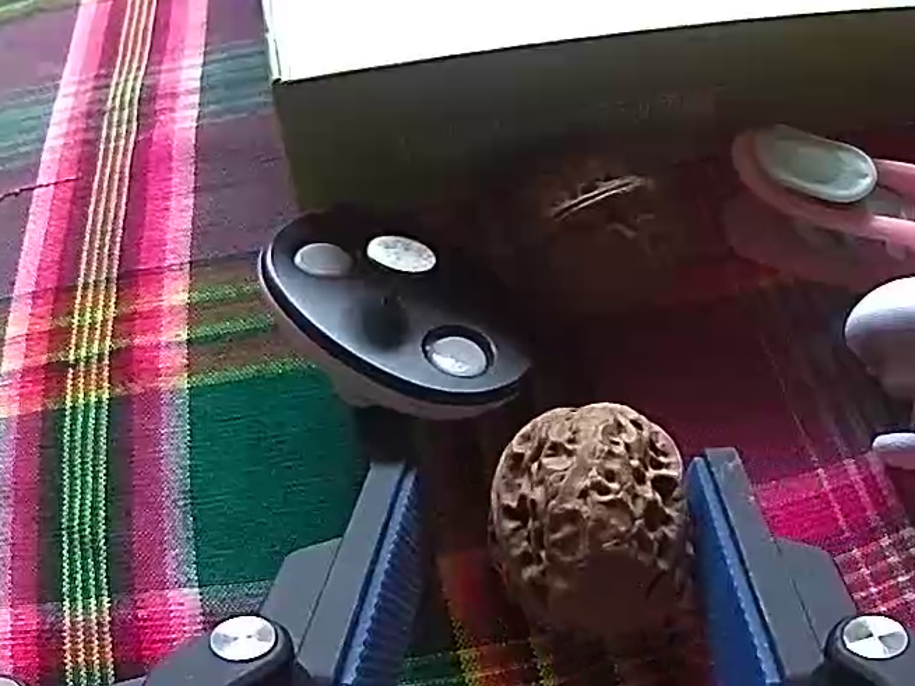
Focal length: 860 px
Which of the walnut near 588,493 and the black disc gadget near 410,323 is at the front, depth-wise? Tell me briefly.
The walnut.

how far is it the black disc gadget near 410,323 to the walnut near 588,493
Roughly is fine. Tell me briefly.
Roughly 0.04 m.

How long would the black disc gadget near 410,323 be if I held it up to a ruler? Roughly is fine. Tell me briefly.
0.04 m end to end.

